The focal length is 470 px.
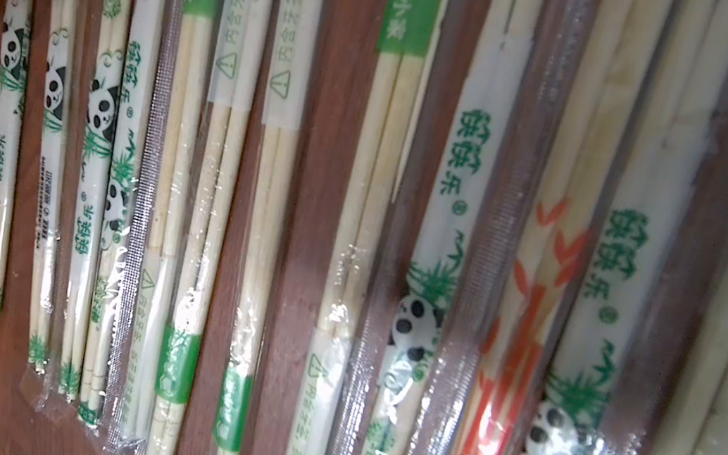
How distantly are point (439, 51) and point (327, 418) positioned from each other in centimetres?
9.7

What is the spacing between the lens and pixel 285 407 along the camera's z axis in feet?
0.49

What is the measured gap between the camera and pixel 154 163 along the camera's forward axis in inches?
5.73

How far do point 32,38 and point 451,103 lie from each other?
0.492 ft

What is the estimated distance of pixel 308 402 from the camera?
14.1 cm

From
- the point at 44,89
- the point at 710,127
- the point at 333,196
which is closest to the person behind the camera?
the point at 710,127

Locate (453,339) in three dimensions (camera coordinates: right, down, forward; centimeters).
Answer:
(2.1, 2.6, 13.0)

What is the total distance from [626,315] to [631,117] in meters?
0.04

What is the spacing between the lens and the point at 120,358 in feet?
0.53

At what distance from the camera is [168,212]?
0.14 m

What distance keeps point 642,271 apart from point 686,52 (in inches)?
1.58

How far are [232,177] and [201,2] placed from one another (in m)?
0.05

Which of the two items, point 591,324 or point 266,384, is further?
point 266,384

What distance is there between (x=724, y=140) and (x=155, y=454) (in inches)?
6.96

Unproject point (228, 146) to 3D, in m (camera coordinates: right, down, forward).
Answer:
(-0.041, -0.023, 0.137)

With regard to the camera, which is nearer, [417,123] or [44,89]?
[417,123]

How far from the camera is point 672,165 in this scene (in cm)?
11.4

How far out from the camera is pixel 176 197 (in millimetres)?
144

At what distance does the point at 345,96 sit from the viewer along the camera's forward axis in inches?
5.07

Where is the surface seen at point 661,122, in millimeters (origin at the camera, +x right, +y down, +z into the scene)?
(55, -19, 113)

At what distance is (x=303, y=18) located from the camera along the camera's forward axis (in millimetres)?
126

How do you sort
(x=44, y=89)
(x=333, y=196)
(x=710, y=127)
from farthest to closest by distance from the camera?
(x=44, y=89), (x=333, y=196), (x=710, y=127)
